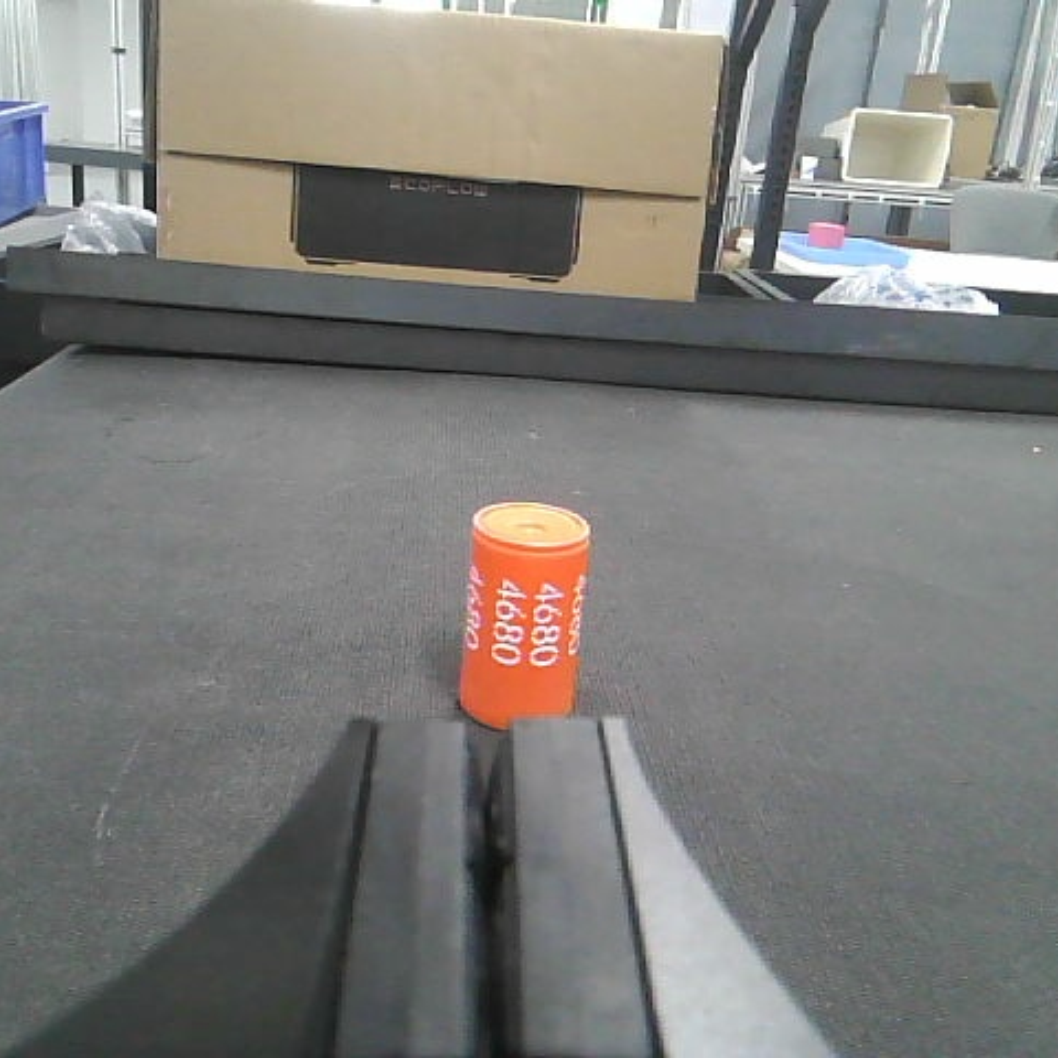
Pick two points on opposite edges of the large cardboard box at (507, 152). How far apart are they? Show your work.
True size ≈ 45.6 cm
Edges: (157, 124), (711, 169)
Apparent size = √((711 - 157)² + (169 - 124)²) = 556 px
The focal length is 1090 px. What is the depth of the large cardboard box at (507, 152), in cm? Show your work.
Distance = focal length · true size / apparent size = 1090 · 45.6 / 556 = 89.4 cm
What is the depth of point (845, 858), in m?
0.36
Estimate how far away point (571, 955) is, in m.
0.08
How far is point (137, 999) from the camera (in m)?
0.07
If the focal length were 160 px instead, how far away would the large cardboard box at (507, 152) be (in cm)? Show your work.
Distance = focal length · true size / apparent size = 160 · 45.6 / 556 = 13.1 cm
